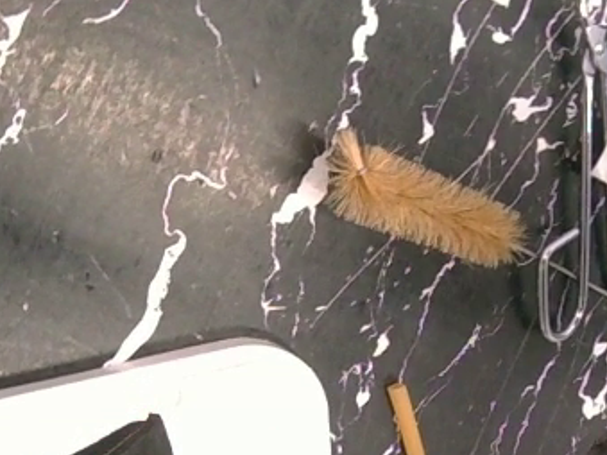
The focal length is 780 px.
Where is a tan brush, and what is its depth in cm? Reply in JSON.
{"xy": [394, 197], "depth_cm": 25.6}
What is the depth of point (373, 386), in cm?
30.7
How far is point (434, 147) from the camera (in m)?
0.291
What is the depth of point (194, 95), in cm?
24.0
